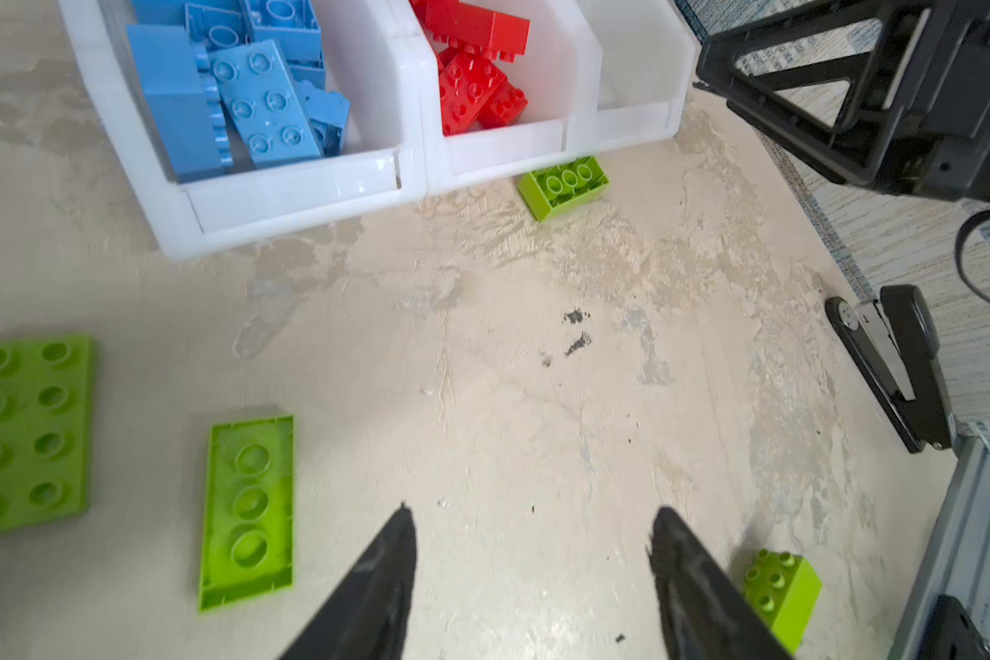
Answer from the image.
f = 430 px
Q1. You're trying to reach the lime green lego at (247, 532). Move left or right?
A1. Left

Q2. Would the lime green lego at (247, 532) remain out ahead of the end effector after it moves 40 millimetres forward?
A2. Yes

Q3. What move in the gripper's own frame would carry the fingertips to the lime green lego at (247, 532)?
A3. Left: 113 millimetres, down: 74 millimetres, forward: 52 millimetres

